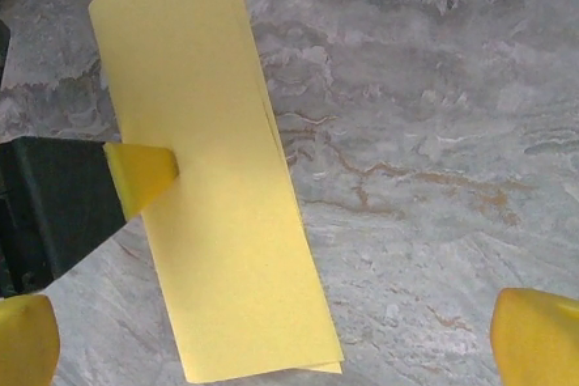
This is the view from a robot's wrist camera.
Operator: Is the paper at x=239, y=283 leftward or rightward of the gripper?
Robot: Left
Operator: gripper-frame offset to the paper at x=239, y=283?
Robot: Left by 1.5 centimetres, down by 10.7 centimetres, forward by 12.5 centimetres
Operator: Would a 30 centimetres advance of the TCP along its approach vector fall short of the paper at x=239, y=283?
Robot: No
